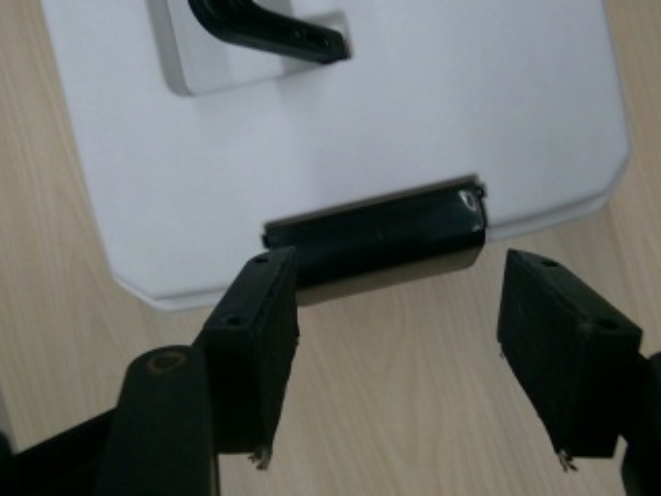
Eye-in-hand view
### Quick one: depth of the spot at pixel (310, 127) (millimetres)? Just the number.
141

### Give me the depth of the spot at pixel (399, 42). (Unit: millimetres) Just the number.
139

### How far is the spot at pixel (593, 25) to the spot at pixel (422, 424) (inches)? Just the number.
9.4

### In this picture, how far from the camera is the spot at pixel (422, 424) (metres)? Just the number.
0.287

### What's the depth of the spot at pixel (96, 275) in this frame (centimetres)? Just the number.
29.1

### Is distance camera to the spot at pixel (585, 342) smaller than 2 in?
No.

